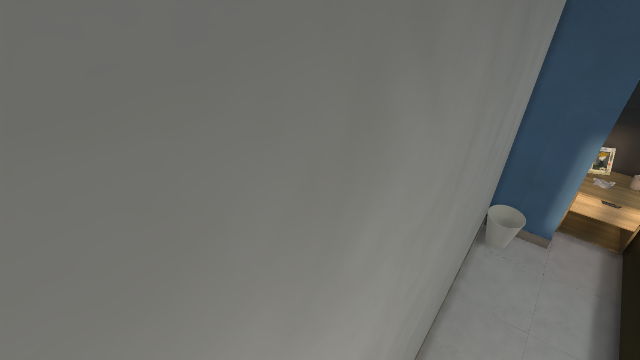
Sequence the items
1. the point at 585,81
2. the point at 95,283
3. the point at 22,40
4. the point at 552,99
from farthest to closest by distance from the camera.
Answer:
the point at 552,99, the point at 585,81, the point at 95,283, the point at 22,40

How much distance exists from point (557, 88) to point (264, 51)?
271.2cm

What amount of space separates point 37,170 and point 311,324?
1.254 feet

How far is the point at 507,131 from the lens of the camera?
1.892 m

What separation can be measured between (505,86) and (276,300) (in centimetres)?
117.0

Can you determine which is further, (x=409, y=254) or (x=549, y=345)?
(x=549, y=345)

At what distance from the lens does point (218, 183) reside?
22.4 centimetres

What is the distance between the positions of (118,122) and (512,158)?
3.037 metres

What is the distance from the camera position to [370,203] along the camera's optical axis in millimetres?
476

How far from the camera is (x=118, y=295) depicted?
0.625 ft

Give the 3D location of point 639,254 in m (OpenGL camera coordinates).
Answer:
(2.330, -0.543, -2.521)

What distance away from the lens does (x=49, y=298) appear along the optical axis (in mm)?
160

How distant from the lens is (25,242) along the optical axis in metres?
0.144

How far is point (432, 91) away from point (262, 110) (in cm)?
37.4

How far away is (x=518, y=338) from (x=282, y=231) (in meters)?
2.626

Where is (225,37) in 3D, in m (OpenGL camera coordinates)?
(-0.052, 0.078, -0.189)

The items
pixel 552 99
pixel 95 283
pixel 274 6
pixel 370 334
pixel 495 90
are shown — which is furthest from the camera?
pixel 552 99

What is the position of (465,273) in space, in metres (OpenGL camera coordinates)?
(1.153, -0.741, -2.740)

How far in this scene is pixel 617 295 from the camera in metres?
2.564

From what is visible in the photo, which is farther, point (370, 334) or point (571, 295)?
point (571, 295)

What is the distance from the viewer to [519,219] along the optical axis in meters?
2.855

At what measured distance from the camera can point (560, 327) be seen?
2.371 metres

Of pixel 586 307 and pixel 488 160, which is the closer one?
pixel 488 160
